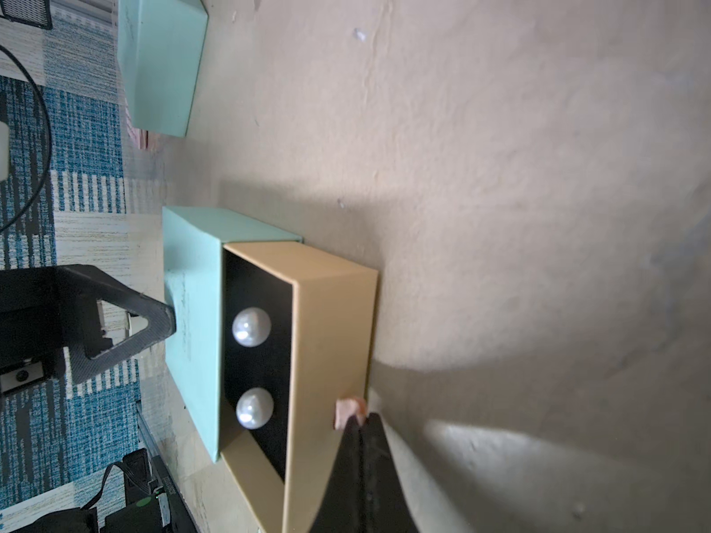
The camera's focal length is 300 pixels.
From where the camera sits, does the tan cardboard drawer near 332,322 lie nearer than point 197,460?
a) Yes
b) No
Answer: a) Yes
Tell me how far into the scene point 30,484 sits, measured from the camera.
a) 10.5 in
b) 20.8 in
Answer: b) 20.8 in
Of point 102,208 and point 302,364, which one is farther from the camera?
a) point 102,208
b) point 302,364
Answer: a) point 102,208
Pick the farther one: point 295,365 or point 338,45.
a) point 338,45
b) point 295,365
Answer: a) point 338,45
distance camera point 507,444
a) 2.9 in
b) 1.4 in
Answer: a) 2.9 in
